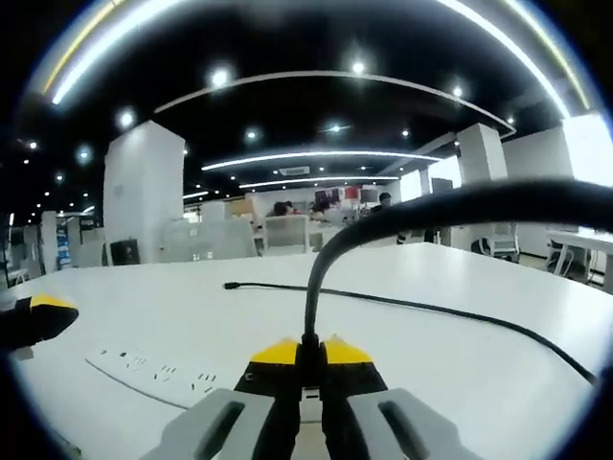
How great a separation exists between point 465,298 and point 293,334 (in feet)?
0.78

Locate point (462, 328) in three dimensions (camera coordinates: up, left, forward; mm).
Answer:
(-90, -161, 154)

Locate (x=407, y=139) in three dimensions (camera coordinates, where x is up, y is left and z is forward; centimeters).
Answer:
(251.0, -238.8, 407.1)

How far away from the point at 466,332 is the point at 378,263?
0.34m

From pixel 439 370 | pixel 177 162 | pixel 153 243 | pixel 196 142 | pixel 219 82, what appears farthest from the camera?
pixel 196 142

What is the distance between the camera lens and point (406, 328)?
184 millimetres

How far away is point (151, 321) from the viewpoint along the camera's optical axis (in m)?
0.21

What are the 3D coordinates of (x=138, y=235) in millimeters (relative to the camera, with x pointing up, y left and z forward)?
(86, 2092, 1824)

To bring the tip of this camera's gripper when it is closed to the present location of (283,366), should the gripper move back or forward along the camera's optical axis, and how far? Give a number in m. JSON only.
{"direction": "back", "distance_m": 0.050}

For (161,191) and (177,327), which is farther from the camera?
(161,191)

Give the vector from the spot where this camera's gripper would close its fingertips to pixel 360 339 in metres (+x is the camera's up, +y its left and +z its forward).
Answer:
(-0.040, -0.039, 0.051)

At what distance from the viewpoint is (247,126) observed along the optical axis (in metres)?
3.27

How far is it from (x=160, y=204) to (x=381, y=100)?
3.72m

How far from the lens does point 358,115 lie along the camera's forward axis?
3170 millimetres

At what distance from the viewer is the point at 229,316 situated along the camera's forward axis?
0.809 ft

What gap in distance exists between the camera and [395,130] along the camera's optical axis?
3.69 m

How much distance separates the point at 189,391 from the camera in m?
0.10

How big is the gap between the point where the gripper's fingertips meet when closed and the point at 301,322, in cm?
10.8

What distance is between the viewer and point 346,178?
5.27 m

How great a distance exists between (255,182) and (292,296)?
206.86 inches

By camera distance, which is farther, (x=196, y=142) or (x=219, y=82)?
(x=196, y=142)

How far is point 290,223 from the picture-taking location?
1.91m

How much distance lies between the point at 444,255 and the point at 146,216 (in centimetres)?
279.7

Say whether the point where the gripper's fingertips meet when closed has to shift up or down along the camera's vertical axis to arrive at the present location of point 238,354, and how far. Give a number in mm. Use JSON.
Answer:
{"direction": "down", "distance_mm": 51}

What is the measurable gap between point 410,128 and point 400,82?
1.95 m

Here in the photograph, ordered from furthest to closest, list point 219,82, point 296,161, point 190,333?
point 296,161, point 219,82, point 190,333

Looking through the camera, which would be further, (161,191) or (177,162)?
(177,162)
